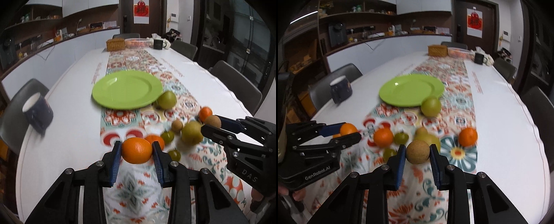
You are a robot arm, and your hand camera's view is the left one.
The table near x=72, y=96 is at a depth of 32.2 centimetres.
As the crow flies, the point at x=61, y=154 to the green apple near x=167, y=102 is 27.2 centimetres.
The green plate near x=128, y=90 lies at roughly 32.5 centimetres from the camera.
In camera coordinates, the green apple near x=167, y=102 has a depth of 24.2 centimetres.
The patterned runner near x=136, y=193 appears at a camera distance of 14.2 centimetres.
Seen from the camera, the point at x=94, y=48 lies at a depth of 149.9 centimetres.
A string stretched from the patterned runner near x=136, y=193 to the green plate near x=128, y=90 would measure 28.0 centimetres.
